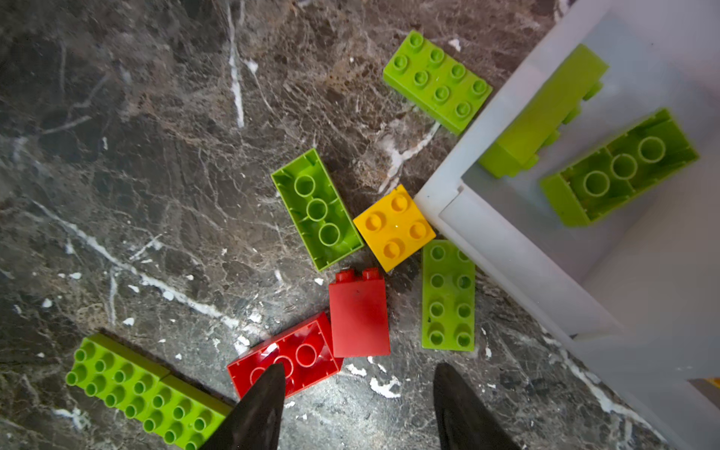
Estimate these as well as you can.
If a robot used the upturned red brick located at (297, 357)'s position as its estimate of where the studs-up green brick located at (449, 297) is, which way would that estimate be off in the image, right or left? Answer: Left
To place a caption next to the studs-up green brick located at (449, 297) inside the gap between the studs-up green brick located at (449, 297) and the gripper, should it sit to the left or right of the studs-up green brick located at (449, 297)? Answer: Left
If pixels are streamed from the bottom row upward, does the yellow square located at (392, 227) arrive before the taller red block located at (359, 315)? Answer: No
